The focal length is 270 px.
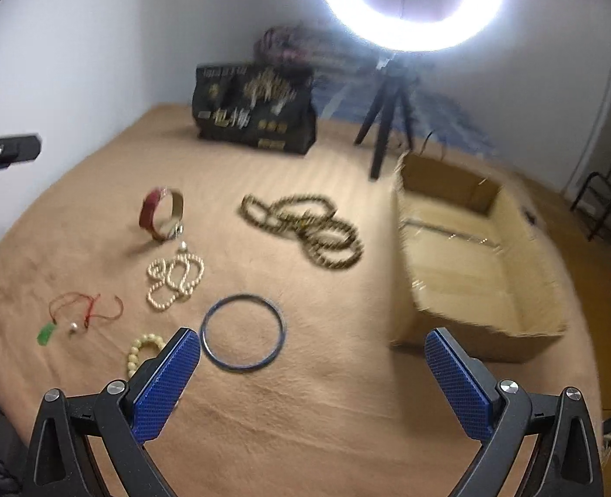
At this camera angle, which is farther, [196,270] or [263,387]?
[196,270]

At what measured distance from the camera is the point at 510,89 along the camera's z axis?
1053 mm

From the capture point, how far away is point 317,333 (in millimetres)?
214

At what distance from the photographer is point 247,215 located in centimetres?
30.8

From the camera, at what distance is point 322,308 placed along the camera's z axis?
23.1 centimetres

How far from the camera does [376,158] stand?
399 millimetres

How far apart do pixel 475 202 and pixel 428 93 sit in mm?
1234

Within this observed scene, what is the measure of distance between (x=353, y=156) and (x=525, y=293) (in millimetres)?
352

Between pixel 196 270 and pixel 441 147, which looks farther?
pixel 441 147

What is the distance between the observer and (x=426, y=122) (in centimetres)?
72.8

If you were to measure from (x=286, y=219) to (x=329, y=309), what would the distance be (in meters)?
0.121

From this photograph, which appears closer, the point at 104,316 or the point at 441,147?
the point at 104,316

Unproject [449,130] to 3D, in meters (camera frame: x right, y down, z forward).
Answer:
(0.465, -0.385, 0.717)

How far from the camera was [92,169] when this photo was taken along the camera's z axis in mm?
384

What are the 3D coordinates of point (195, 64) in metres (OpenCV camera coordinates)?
(-0.366, -0.606, 0.676)

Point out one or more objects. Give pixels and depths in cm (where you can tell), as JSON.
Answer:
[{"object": "open cardboard box", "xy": [482, 262], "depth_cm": 27.7}, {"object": "dark bangle", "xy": [242, 332]}]

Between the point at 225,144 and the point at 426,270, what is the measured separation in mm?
398

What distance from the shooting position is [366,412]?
0.169 m
